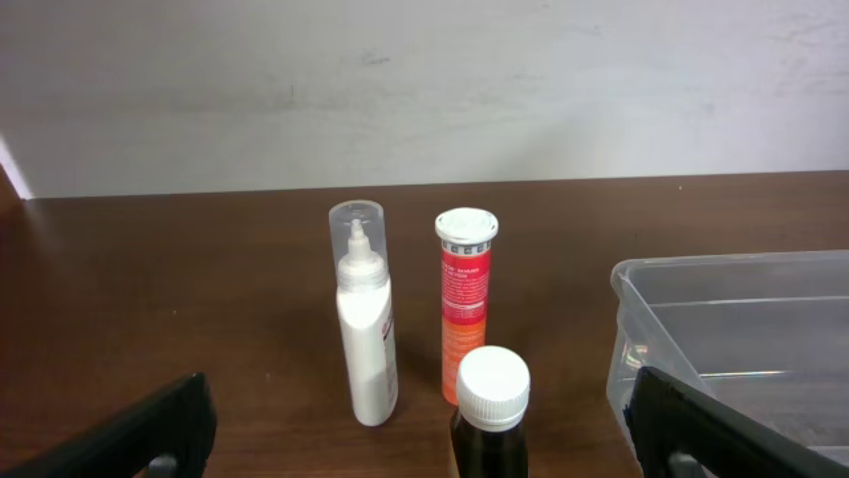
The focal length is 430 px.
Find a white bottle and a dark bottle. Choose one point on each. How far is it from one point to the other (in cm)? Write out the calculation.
White bottle: at (364, 292), depth ≈ 24.3 cm
Dark bottle: at (494, 377), depth ≈ 17.5 cm
Difference across the image ≈ 6.8 cm
Depth difference = 24.3 - 17.5 = 6.8 cm
Straight-line distance = √(difference across the image² + depth difference²) = √(6.8² + 6.8²) = 9.6 cm
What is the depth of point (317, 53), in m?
0.538
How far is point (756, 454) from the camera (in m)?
0.060
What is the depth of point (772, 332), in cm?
29.0
